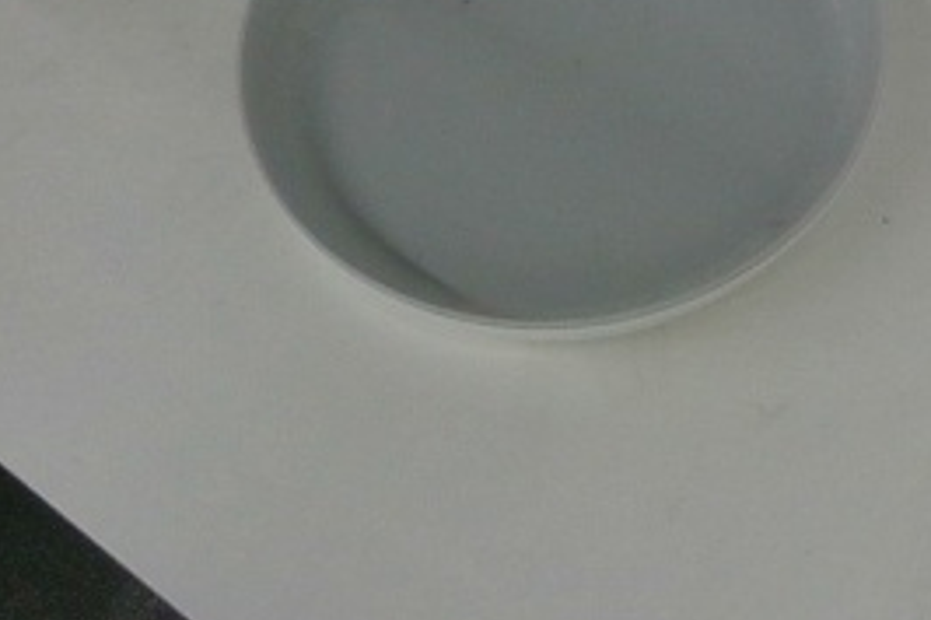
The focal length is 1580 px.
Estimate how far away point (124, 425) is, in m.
0.432
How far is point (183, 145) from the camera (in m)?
0.473
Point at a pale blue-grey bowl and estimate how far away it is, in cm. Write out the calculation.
Pixel: (554, 57)
Endpoints: (239, 59), (880, 59)
Size in the image = 880 − 239 = 641 px
Actual size ≈ 18.3 cm
Depth = focal length × actual size ÷ size in the image = 1580 × 18.3 ÷ 641 = 45.1 cm
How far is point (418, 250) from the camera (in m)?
0.442
